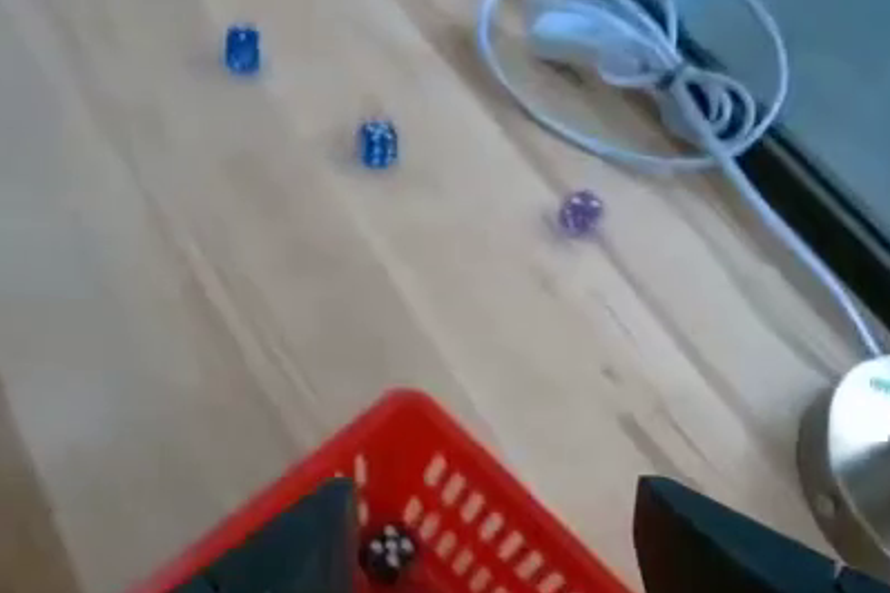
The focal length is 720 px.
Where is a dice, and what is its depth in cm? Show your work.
Location: (387, 553)
Opposite edges: (366, 575), (407, 534)
Size in pixels = sqrt((407 - 366)^2 + (575 - 534)^2) = 58 px
Real size ≈ 1.6 cm
Distance from the camera = focal length * real size / size in pixels = 720 * 1.6 / 58 = 19.9 cm
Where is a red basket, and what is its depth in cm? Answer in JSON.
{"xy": [516, 589], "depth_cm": 19.2}
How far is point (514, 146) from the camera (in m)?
0.324
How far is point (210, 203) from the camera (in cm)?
27.5
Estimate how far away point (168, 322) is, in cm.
24.7
